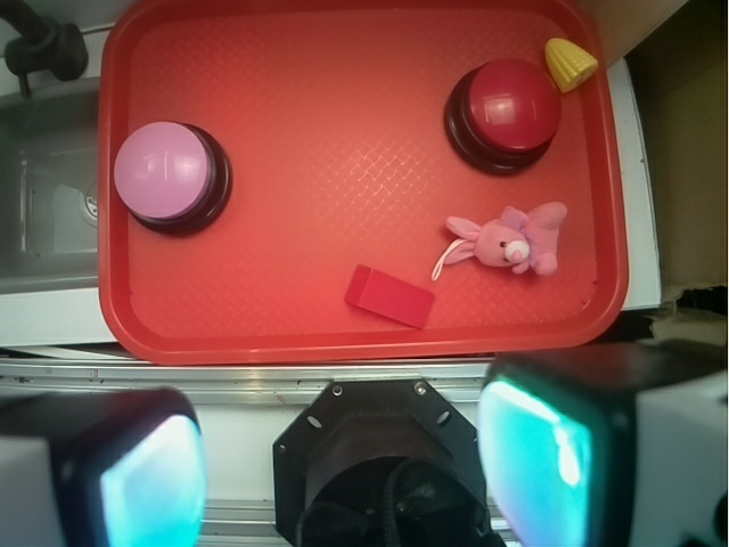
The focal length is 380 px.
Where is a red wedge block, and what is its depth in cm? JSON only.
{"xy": [391, 295], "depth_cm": 28.2}
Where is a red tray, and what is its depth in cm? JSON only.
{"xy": [342, 348], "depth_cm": 28.0}
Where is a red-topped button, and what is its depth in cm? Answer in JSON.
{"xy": [506, 108], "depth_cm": 26.4}
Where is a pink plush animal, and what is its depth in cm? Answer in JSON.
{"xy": [507, 242], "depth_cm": 26.6}
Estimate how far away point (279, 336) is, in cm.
28.9
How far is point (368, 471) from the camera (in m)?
0.19
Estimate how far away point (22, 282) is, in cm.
28.7
